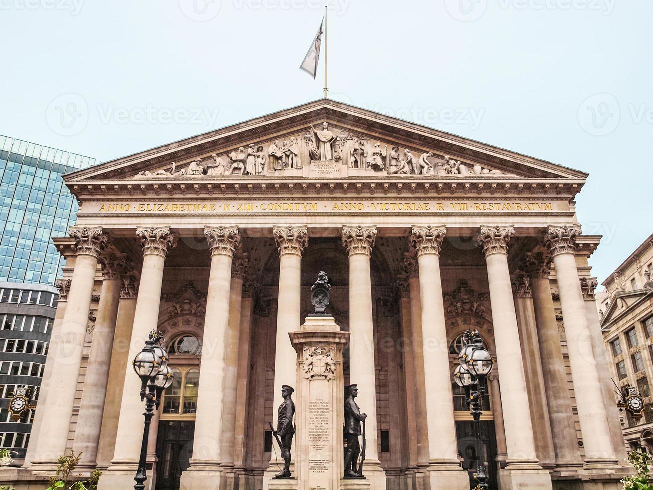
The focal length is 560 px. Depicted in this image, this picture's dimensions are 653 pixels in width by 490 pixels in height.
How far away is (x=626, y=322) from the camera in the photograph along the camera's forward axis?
61.1m

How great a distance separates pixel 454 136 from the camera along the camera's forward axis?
2955 cm

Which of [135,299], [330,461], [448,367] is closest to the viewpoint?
[330,461]

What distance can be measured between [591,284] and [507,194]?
9385 millimetres

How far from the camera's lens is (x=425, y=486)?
26531 mm

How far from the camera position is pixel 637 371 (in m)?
59.3

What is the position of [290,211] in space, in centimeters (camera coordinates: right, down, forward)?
(-183, -172, 2859)

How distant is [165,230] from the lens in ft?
92.6

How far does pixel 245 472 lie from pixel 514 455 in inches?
579

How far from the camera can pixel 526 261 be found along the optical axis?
32094mm

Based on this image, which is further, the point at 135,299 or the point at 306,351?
the point at 135,299

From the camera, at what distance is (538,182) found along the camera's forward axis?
2862 cm

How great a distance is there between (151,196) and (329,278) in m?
13.6

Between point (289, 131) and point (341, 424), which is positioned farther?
point (289, 131)

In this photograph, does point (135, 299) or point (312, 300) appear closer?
point (312, 300)

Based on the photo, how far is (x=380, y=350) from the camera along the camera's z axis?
1399 inches

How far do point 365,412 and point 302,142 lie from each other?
46.8 ft

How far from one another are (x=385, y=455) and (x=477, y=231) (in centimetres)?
1445

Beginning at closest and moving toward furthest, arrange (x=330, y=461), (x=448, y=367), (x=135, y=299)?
1. (x=330, y=461)
2. (x=448, y=367)
3. (x=135, y=299)

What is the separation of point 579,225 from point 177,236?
20.7 metres

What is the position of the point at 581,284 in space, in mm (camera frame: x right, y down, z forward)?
(15176, 2331, 33344)

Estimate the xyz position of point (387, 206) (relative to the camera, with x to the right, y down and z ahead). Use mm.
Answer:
(3116, -1954, 28672)

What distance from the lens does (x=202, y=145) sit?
29688 mm
